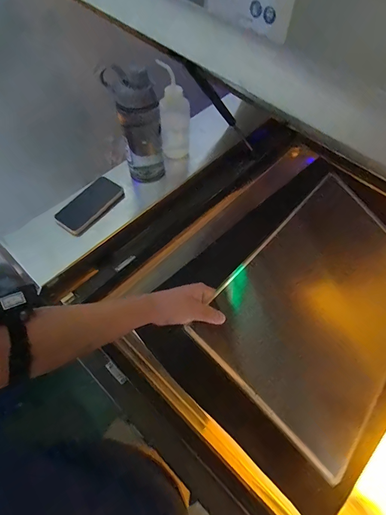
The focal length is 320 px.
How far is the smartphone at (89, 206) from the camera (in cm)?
73.0
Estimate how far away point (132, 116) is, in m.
0.666
